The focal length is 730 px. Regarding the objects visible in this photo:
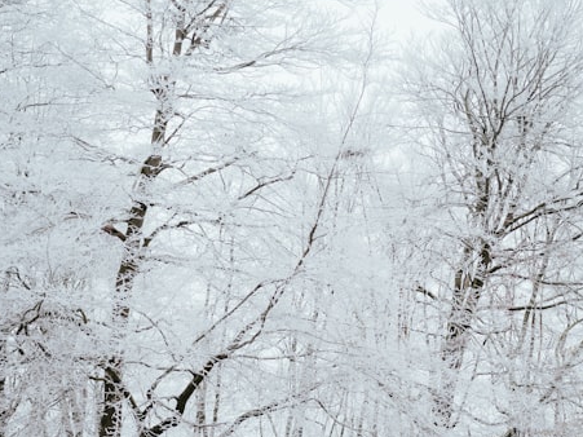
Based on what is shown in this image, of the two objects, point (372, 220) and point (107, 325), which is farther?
point (372, 220)

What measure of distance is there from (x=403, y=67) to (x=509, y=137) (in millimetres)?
1993

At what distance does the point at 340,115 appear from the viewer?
9779 millimetres

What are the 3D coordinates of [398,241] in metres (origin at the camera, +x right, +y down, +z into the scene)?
(1.52, 0.33, 10.24)

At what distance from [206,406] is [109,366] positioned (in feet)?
9.01

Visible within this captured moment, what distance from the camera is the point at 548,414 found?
9.47 meters

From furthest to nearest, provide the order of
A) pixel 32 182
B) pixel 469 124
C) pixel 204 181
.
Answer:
1. pixel 469 124
2. pixel 204 181
3. pixel 32 182

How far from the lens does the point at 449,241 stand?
1043cm

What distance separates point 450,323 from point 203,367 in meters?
3.60

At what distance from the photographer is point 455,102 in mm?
10993

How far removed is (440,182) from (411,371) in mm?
3882

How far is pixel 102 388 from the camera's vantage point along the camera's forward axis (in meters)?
8.43

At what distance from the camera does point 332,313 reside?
8.14 m

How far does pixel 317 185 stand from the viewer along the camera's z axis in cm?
918

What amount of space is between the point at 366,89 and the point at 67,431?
20.2 ft

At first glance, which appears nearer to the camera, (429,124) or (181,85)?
(181,85)

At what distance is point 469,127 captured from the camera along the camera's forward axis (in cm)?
1090

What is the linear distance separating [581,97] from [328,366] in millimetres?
5789

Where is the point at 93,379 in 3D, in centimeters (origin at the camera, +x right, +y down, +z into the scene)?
(-199, 165, 761)

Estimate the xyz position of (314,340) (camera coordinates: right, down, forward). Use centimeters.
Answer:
(27, 134, 798)

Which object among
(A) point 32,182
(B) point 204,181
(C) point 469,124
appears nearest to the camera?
(A) point 32,182

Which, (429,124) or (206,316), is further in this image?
(429,124)

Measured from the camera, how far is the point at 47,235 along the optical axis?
23.9 feet
